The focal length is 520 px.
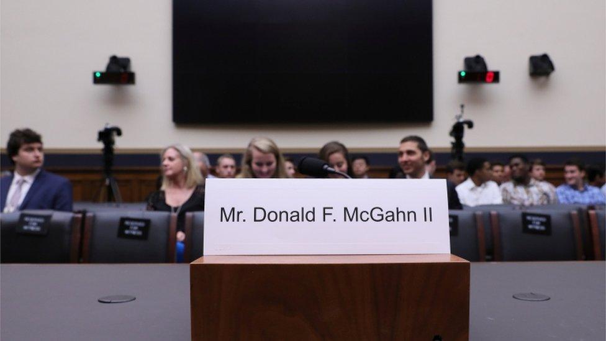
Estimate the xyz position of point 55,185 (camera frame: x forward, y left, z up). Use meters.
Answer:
(3.14, 1.48, -0.09)

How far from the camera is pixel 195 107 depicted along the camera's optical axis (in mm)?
6902

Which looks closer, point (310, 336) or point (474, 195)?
point (310, 336)

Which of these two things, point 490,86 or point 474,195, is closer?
point 474,195

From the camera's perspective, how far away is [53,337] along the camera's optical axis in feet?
2.73

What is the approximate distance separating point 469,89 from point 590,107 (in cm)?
168

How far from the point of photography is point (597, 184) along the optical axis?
6.46m

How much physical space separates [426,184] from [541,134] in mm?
6978

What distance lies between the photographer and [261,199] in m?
0.84

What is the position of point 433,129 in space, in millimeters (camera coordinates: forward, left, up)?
(7070, -1763, 553)

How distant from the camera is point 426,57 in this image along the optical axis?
6961 millimetres

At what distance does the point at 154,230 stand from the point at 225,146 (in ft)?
16.0

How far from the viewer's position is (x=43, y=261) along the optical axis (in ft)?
7.04

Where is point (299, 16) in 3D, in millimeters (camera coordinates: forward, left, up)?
(6910, 45, 2030)

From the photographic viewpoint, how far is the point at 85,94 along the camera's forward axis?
7.07m

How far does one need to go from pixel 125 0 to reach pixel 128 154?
2069mm

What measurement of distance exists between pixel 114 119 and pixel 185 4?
1.81 meters

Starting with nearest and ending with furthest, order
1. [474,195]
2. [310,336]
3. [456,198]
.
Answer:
1. [310,336]
2. [456,198]
3. [474,195]

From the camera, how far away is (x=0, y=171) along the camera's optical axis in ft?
23.1

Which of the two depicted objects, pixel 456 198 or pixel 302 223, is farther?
pixel 456 198

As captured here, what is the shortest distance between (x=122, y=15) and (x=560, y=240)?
642 centimetres

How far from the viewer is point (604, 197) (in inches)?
216

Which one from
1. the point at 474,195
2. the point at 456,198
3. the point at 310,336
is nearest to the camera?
the point at 310,336
